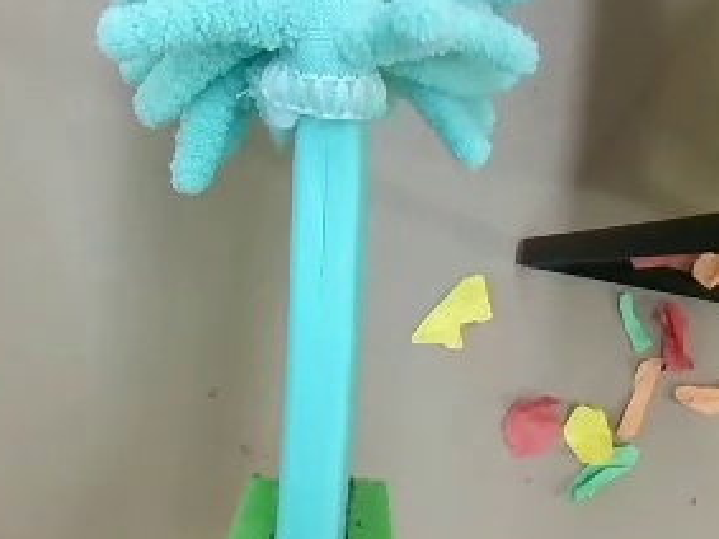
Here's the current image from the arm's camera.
(1) Estimate depth: the surface at (705, 354). (in m) Answer in a sentence.
Solution: The camera depth at the surface at (705, 354) is 0.372 m.
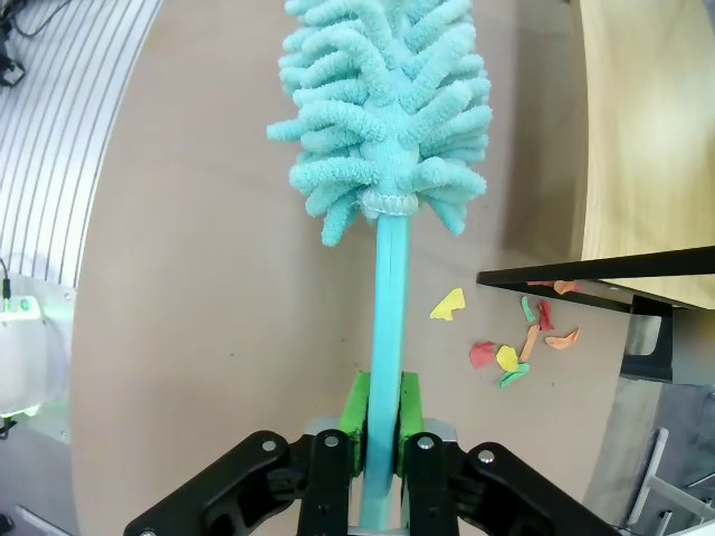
(2) Estimate depth: the surface at (327, 132). (in m) Answer in a sentence.
Solution: The camera depth at the surface at (327, 132) is 0.115 m.
